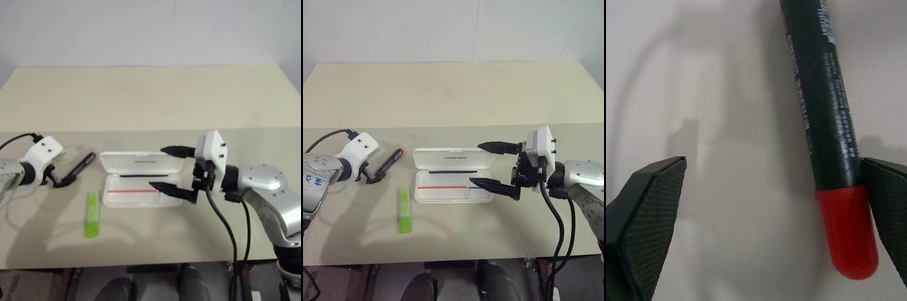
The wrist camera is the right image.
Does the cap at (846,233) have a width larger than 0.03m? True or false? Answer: False.
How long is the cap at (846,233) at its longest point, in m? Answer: 0.032
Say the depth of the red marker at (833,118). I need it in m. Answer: 0.095
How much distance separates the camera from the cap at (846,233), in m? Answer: 0.090
